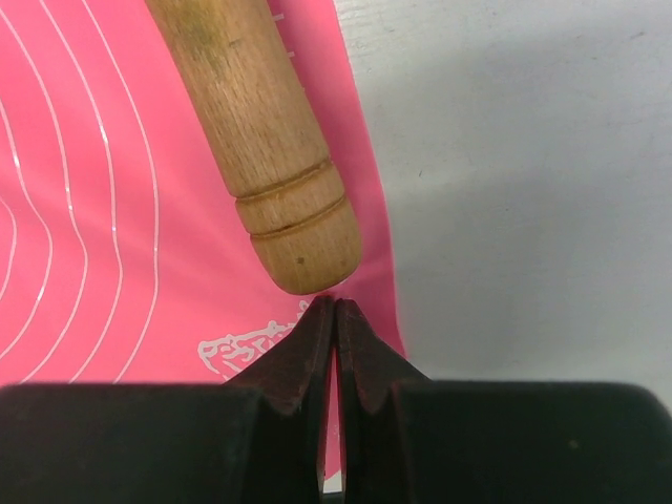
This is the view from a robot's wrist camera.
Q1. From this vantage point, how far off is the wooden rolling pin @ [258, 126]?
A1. about 10.8 cm

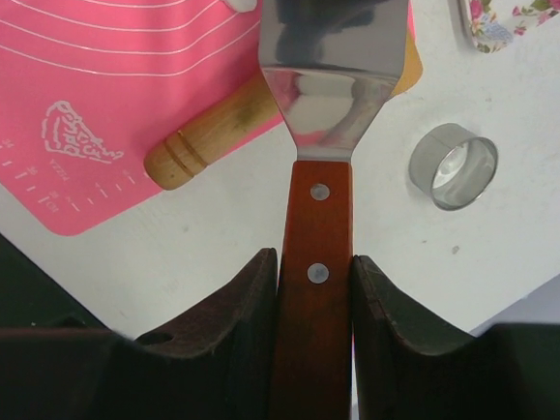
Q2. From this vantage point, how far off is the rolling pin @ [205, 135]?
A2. about 25.9 cm

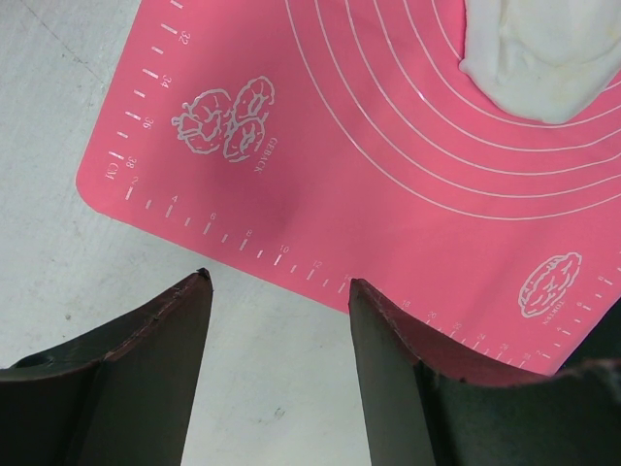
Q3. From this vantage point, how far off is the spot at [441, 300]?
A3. about 24.0 cm

